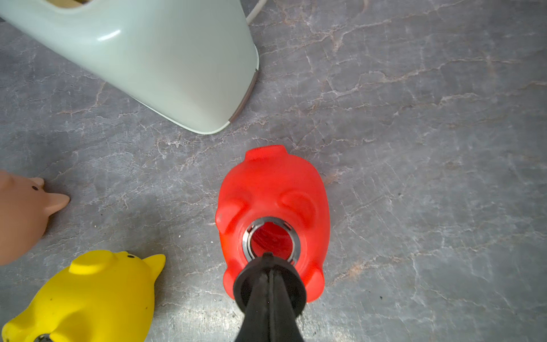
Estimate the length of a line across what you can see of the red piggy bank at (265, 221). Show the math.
Actual size ≈ 8.9 cm
Edge pixels: (215, 219), (330, 225)
Size in pixels = sqrt((330 - 215)^2 + (225 - 219)^2) = 115 px
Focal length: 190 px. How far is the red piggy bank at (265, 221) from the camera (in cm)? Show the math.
Depth = focal length * actual size / size in pixels = 190 * 8.9 / 115 = 14.7 cm
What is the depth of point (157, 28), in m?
0.115
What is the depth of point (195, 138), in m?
0.268
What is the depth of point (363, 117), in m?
0.233
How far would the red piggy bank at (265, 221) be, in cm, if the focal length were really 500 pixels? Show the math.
Depth = focal length * actual size / size in pixels = 500 * 8.9 / 115 = 38.7 cm
